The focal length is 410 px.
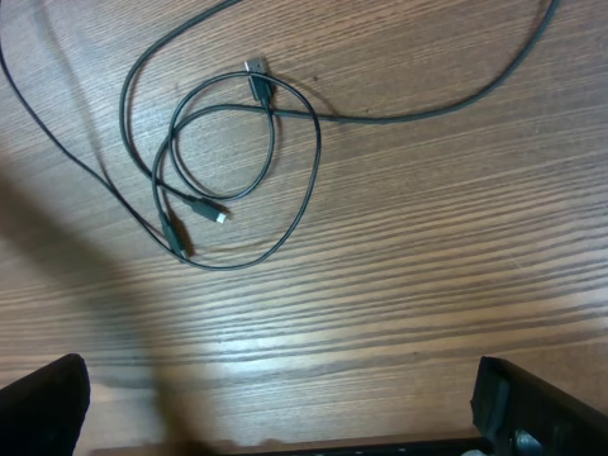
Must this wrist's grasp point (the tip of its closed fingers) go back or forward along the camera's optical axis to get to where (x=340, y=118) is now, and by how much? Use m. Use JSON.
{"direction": "forward", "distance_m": 0.211}

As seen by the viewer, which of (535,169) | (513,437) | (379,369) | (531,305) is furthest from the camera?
(379,369)

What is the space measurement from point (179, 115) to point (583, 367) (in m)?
0.382

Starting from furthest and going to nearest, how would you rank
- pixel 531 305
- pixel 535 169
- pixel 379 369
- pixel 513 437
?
pixel 379 369 → pixel 531 305 → pixel 535 169 → pixel 513 437

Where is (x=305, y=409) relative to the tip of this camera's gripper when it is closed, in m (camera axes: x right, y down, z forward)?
(0.005, 0.141, 0.301)

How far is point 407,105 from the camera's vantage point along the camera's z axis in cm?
29.7

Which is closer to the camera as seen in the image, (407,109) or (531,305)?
(407,109)

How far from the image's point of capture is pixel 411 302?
342mm

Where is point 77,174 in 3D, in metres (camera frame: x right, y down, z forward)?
(-0.204, -0.049, 0.361)

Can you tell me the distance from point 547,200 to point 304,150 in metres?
0.180

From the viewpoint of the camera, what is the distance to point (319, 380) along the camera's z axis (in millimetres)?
382

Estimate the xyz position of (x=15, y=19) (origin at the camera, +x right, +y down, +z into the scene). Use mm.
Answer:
(-239, -173, 328)

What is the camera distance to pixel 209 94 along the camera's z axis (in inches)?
12.54

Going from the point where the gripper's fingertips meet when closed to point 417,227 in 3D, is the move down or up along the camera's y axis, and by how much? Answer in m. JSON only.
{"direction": "up", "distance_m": 0.035}

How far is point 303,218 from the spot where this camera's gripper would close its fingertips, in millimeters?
245

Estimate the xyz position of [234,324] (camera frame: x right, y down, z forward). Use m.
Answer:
(-0.064, 0.090, 0.380)

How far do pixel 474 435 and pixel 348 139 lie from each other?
0.932 ft

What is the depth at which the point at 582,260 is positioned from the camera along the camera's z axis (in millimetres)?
308

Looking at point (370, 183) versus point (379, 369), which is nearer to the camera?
point (370, 183)

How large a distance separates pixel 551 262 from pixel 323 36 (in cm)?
23.7

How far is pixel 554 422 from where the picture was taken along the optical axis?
2.84 inches

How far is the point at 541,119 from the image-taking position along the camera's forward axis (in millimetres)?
284

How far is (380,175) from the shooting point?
0.315 m

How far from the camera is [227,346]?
1.277 ft

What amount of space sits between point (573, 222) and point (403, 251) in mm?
121

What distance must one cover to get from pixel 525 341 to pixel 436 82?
0.707ft

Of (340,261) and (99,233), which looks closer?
(340,261)
